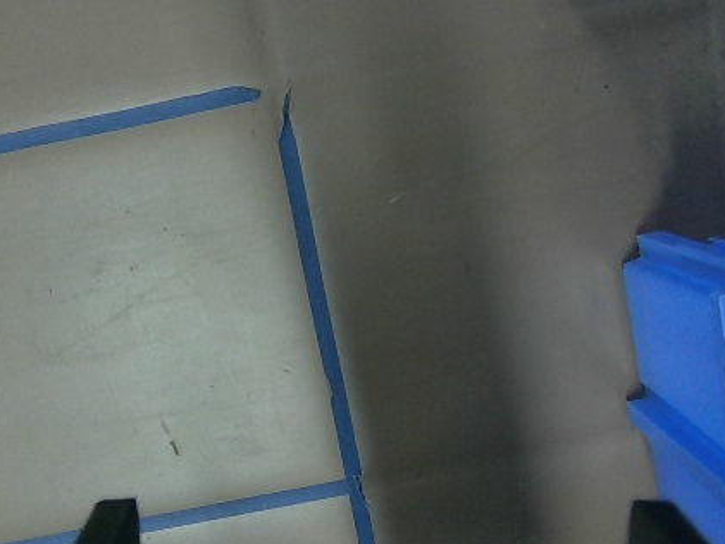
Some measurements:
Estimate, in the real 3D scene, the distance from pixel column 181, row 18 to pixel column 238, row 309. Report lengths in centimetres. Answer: About 16.6 centimetres.
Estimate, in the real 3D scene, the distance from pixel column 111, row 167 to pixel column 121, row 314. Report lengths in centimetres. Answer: About 8.5 centimetres.
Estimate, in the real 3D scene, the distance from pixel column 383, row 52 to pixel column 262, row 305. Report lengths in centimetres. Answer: About 15.8 centimetres.
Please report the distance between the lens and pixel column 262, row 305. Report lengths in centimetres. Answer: About 46.1 centimetres.
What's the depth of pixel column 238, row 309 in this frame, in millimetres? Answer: About 461 millimetres.
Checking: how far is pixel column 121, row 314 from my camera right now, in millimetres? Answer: About 457 millimetres.
